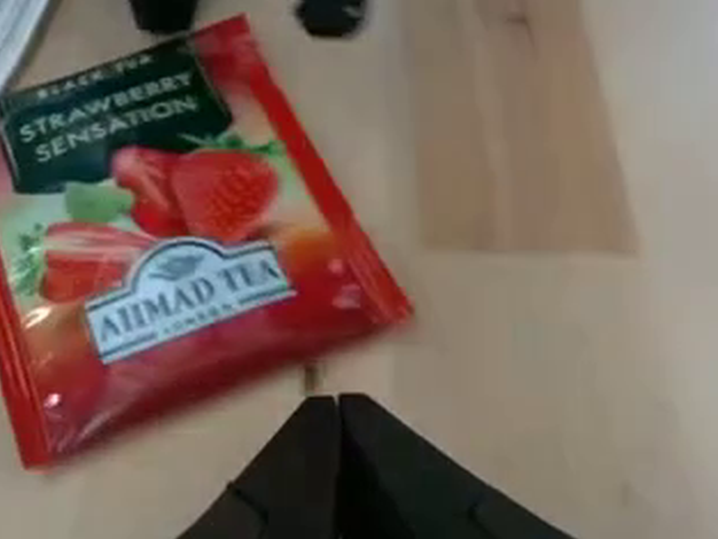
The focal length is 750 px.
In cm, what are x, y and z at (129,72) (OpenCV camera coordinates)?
(-4.8, -4.1, 15.1)

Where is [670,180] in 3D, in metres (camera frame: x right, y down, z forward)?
(0.061, -0.018, 0.155)

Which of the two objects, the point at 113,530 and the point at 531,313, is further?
the point at 531,313

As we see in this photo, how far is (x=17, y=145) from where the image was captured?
14.1cm

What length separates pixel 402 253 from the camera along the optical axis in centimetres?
14.0

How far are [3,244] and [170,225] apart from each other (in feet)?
0.102

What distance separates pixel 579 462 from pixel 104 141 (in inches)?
4.13

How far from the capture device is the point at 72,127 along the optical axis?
0.470 ft

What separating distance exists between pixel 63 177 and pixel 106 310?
0.031 m

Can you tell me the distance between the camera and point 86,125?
5.66 inches

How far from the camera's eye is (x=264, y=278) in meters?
0.131

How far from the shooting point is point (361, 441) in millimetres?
87

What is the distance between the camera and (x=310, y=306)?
12.9 centimetres

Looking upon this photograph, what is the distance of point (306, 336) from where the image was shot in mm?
127

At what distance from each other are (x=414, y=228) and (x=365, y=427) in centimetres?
5.9

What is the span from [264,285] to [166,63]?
5.6 cm

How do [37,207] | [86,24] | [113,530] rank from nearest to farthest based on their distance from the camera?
[113,530], [37,207], [86,24]

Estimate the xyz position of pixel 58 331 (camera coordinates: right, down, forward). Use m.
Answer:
(-0.052, 0.011, 0.123)

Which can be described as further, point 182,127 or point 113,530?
point 182,127

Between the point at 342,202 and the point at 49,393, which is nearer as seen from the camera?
the point at 49,393

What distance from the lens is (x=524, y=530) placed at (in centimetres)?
6.7

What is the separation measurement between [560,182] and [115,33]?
0.101m

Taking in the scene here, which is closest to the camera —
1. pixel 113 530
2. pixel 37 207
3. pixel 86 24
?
pixel 113 530
